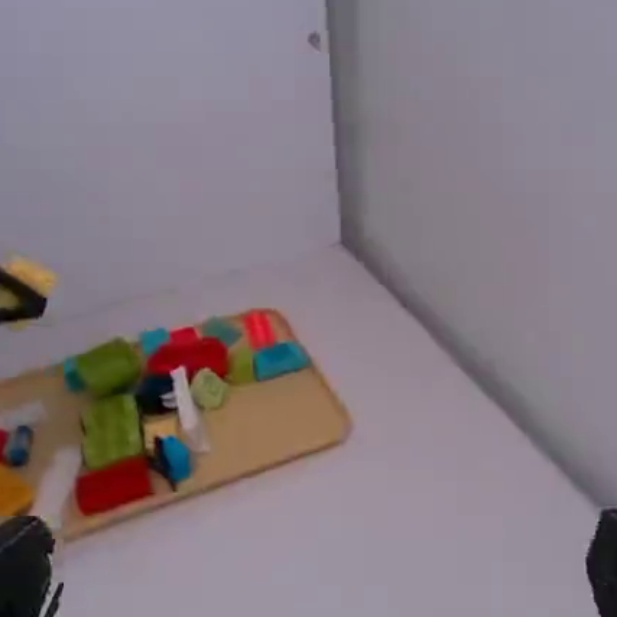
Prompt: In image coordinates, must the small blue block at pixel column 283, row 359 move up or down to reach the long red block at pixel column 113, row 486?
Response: Down

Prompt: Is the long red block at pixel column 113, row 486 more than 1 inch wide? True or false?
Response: True

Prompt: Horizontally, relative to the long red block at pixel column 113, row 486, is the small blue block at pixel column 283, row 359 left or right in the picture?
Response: Right

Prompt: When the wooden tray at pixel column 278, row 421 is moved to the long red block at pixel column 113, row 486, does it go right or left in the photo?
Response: Left

